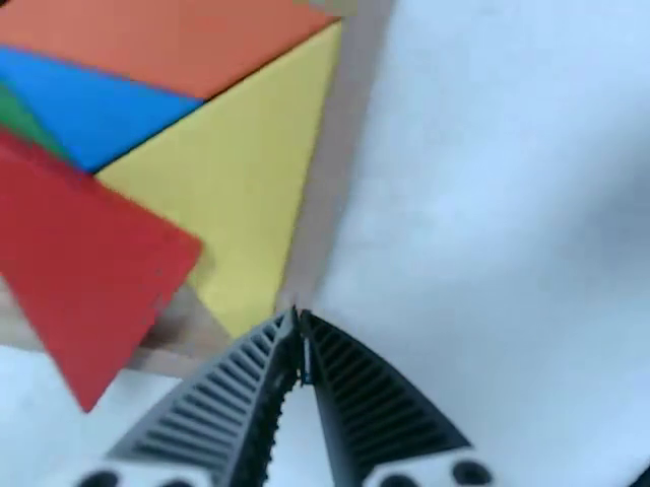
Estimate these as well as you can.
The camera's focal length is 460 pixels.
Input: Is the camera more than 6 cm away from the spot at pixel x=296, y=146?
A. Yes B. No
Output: A. Yes
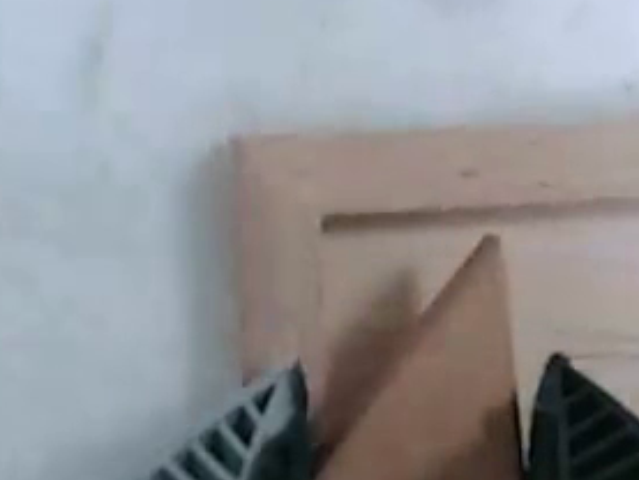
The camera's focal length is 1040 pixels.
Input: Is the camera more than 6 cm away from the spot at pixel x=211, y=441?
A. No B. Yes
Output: B. Yes
